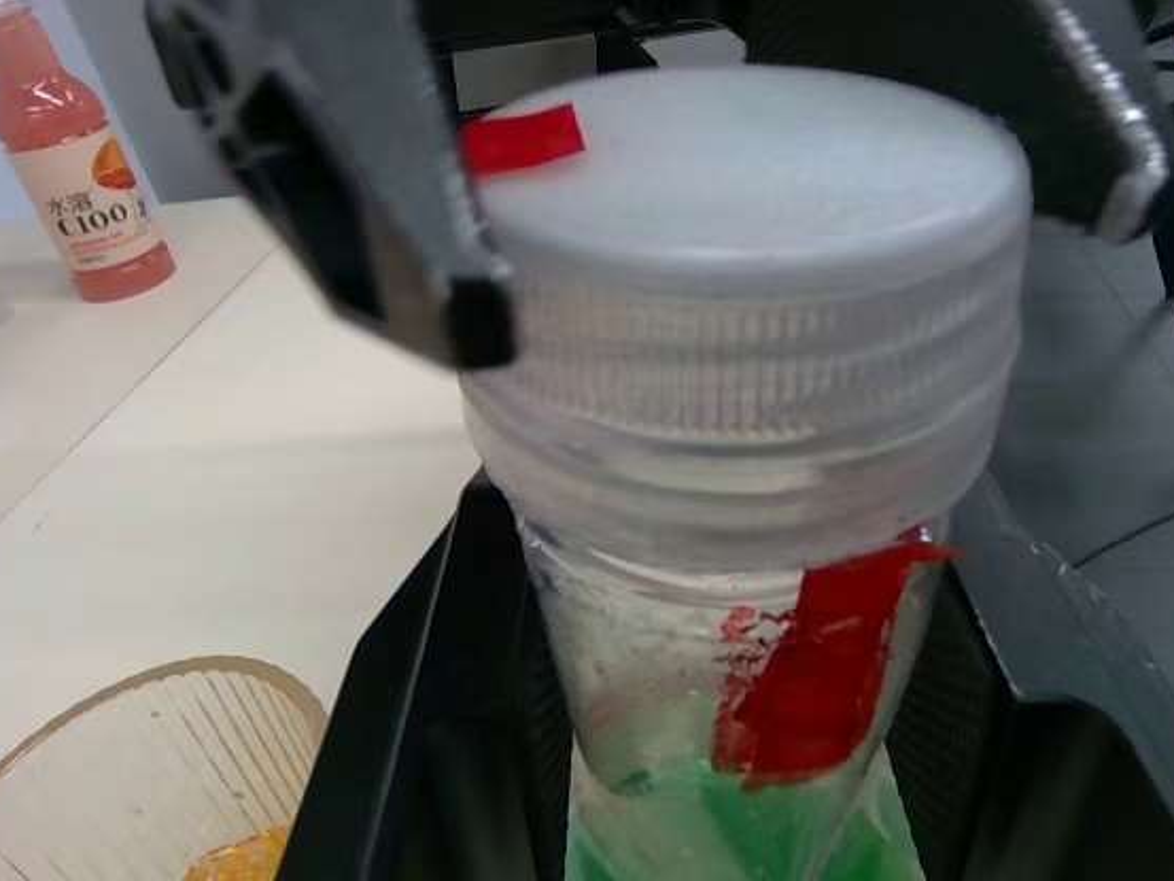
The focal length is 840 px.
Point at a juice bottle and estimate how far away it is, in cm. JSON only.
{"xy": [47, 117], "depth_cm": 50.1}
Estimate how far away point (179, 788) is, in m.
0.167
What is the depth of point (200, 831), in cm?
17.1
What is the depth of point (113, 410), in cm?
43.0
